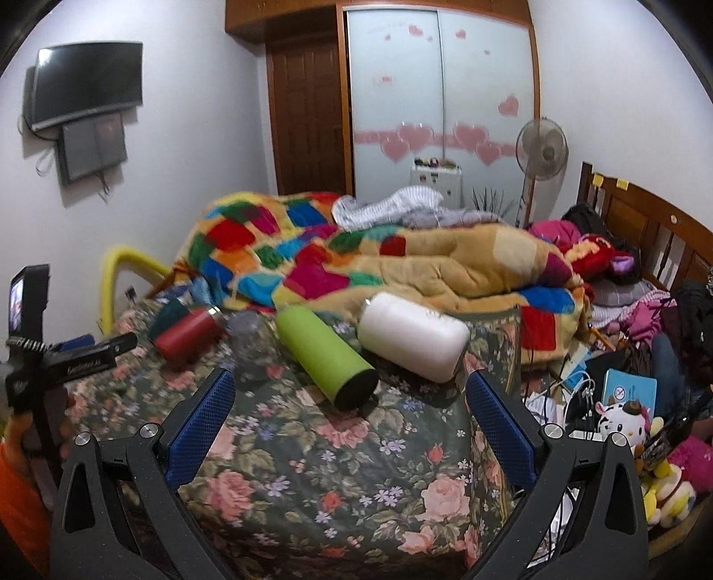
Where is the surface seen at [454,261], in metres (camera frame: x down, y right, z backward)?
(-0.088, 0.280, -0.686)

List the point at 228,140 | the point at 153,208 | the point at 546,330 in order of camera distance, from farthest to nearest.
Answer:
the point at 228,140
the point at 153,208
the point at 546,330

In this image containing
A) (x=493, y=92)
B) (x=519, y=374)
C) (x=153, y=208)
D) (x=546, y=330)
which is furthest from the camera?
(x=493, y=92)

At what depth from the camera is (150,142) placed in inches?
45.28

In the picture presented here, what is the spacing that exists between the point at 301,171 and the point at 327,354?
9.272ft

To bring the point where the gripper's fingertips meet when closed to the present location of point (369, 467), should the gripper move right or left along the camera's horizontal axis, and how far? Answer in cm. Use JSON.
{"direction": "right", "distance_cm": 2.2}

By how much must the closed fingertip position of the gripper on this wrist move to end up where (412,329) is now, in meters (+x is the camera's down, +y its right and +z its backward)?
(0.004, 0.075, -0.191)

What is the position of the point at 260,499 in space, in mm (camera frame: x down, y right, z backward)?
(220, -95, -226)

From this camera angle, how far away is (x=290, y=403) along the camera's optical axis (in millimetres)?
333

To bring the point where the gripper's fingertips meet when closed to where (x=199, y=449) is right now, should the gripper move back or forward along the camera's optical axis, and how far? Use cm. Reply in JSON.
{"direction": "back", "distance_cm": 5.2}

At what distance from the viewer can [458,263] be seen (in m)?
0.68

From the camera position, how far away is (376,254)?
83.6 centimetres

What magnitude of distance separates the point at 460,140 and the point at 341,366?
6.896 ft

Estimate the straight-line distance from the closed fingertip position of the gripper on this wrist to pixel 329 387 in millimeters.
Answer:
182

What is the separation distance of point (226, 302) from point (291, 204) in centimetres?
60.1

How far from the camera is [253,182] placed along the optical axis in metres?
2.53

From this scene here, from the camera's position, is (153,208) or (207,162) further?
(207,162)

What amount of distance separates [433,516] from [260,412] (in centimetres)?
24.4

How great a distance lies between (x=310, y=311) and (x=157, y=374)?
0.29 meters

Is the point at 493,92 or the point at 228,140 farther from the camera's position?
the point at 228,140

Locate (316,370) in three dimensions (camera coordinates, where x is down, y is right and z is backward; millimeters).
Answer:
(90, -37, -320)

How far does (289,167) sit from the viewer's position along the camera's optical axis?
2.72 metres

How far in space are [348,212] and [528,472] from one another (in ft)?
3.61

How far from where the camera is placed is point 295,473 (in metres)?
0.26

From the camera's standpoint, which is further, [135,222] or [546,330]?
[135,222]

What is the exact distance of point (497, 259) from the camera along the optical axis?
61.3 centimetres

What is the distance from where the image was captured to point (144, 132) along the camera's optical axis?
108.0 centimetres
